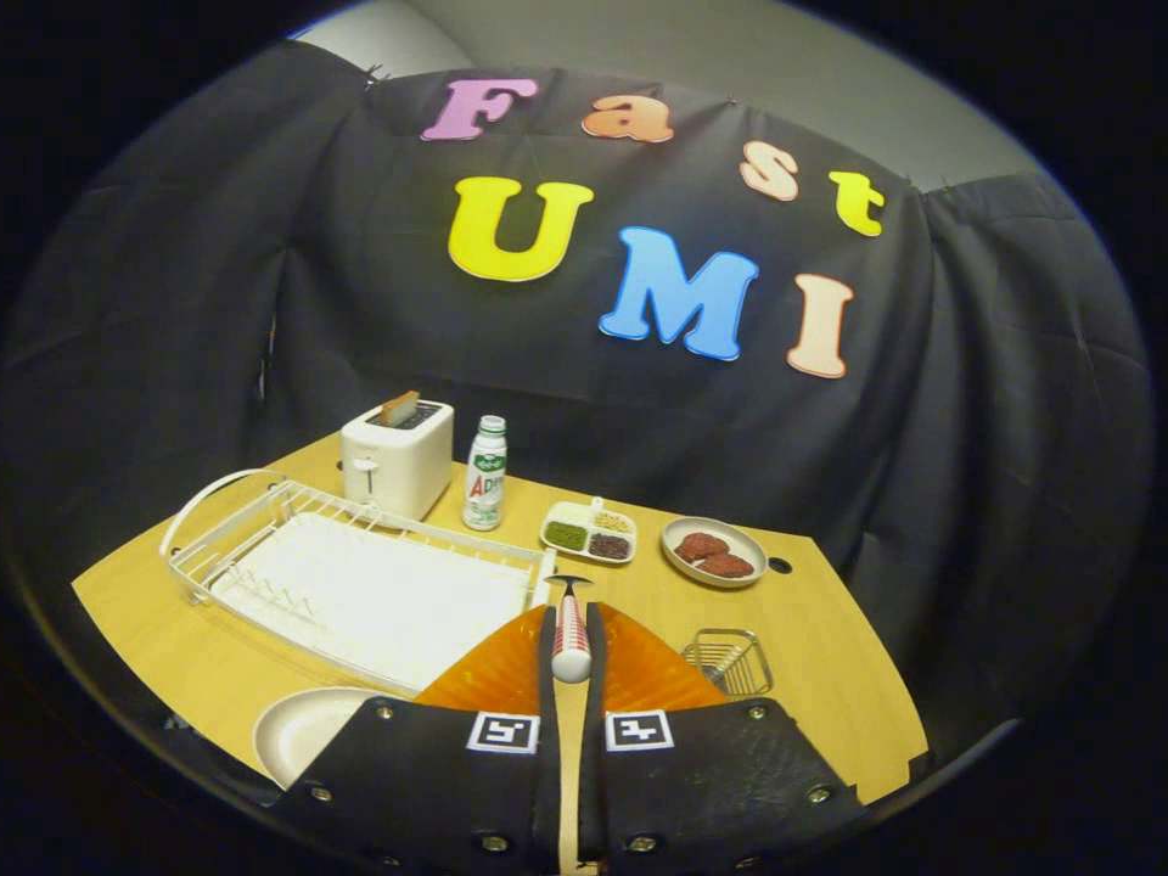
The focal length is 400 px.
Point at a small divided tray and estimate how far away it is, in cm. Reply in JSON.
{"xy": [593, 533], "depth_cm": 65.5}
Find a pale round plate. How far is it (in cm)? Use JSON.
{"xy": [690, 524], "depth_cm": 72.7}
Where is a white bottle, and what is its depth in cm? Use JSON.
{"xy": [489, 448], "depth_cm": 55.3}
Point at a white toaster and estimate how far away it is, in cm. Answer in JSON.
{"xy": [398, 472], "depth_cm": 50.2}
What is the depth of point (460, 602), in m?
0.432
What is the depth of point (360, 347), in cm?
83.7
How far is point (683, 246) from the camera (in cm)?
78.1
